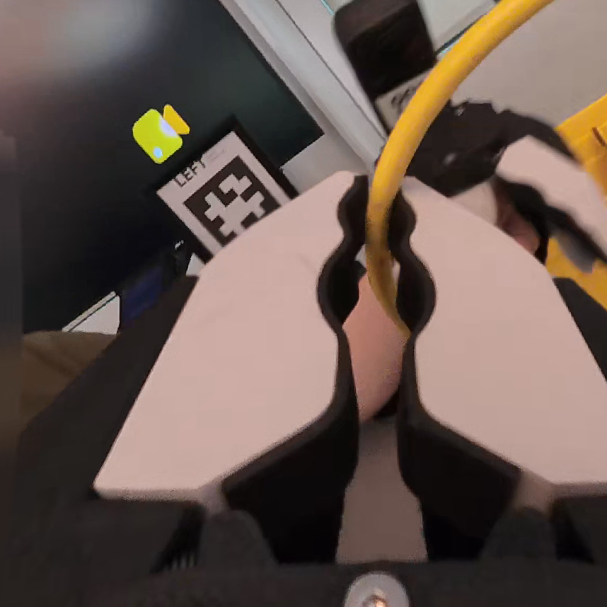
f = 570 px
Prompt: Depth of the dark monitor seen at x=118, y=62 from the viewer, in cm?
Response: Close to 163.8 cm.

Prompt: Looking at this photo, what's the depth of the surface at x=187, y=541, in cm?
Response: Roughly 6.8 cm.

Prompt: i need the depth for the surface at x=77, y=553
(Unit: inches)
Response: Depth: 2.6 in.

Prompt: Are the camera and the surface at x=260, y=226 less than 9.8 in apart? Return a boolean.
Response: True

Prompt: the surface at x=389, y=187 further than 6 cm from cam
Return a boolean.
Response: True

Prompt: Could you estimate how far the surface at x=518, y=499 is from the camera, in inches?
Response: I'd say 2.6 in.

